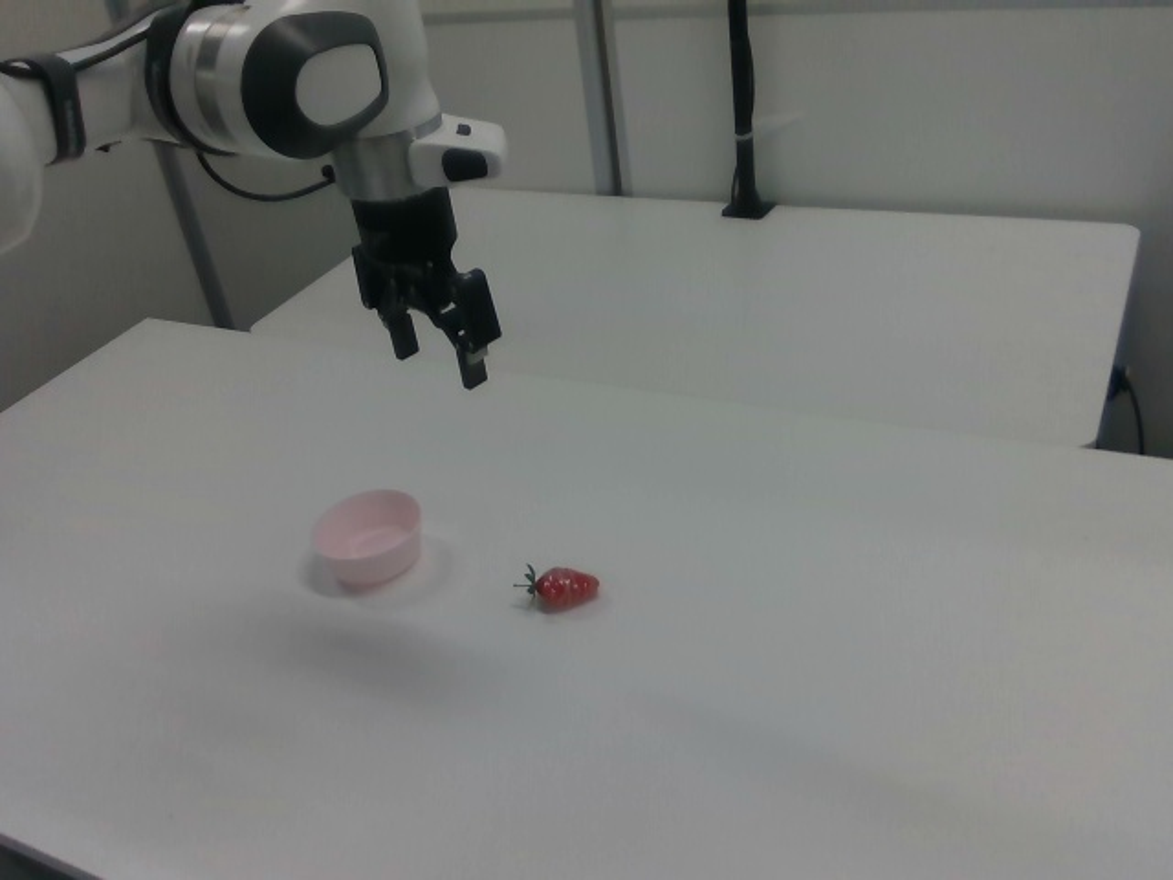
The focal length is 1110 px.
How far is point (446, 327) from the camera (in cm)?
88.2
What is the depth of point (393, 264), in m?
0.855
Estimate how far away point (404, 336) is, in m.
0.963
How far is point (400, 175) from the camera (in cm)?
80.9
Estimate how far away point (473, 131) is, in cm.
83.1
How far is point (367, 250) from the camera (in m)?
0.863
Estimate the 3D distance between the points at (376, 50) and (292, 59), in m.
0.071
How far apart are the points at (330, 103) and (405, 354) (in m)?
0.290
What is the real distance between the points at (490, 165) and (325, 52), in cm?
15.4
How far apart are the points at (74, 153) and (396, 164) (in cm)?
21.2
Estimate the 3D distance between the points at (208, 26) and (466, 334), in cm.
28.2
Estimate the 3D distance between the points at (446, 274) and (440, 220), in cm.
4.2
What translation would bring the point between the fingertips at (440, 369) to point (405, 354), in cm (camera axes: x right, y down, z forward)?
-3.3, -1.4, 2.4
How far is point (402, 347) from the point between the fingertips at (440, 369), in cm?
4.5
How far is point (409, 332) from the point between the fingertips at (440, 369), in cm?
4.8
